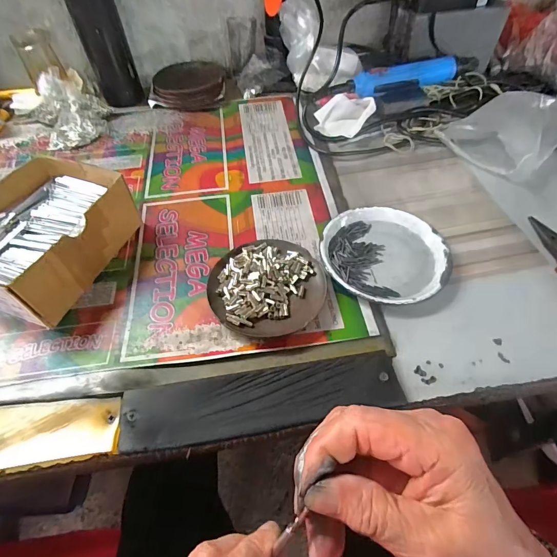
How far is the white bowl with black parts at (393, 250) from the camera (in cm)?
38.6
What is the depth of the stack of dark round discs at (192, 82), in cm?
59.8
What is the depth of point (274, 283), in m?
0.342
